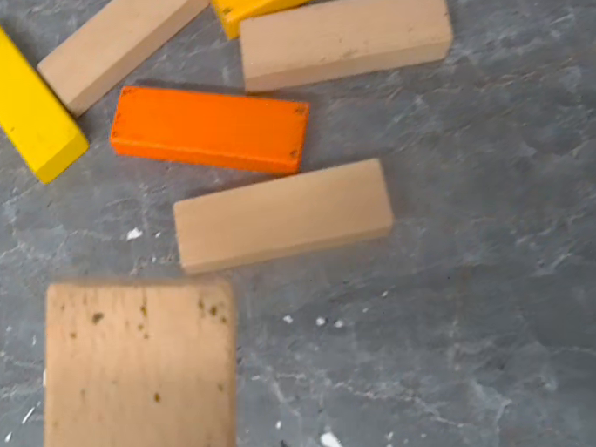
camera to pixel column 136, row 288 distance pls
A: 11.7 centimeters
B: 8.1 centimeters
B
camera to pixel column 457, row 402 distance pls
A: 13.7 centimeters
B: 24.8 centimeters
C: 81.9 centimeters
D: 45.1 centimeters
B
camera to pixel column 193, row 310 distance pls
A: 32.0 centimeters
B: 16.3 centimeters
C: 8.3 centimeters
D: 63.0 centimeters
C
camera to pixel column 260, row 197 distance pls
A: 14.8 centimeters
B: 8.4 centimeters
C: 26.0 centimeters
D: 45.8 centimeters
C
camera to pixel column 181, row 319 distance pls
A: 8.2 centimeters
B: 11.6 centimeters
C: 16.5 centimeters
A
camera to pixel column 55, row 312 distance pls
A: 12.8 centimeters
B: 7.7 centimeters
B
